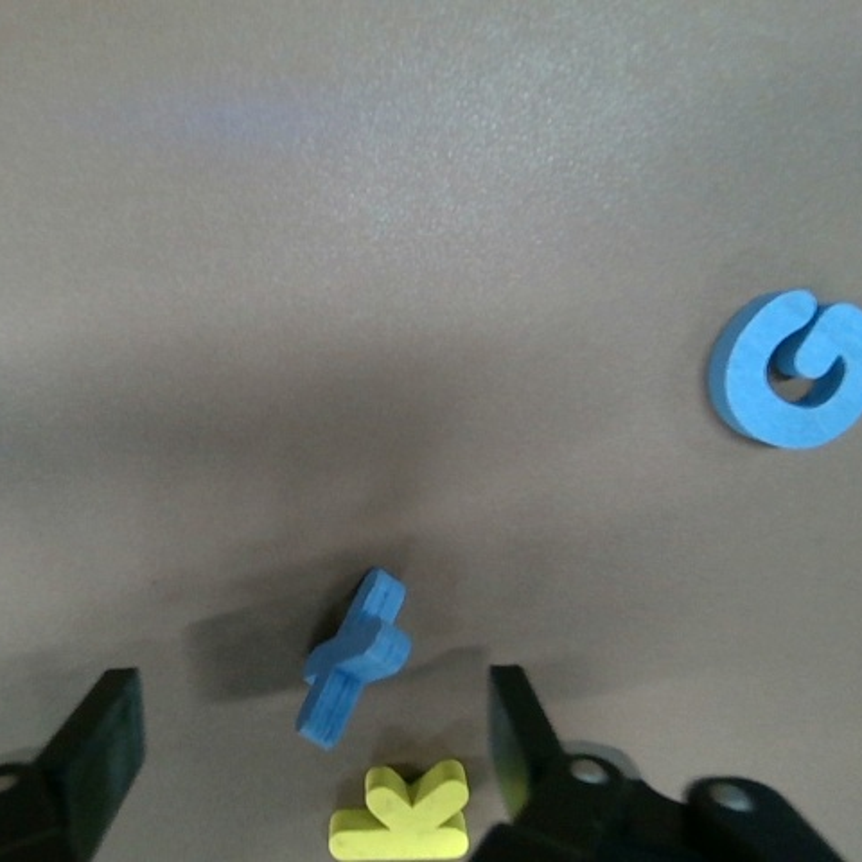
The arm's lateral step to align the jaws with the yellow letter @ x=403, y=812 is 0.020 m to the right.
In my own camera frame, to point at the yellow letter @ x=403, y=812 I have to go down.
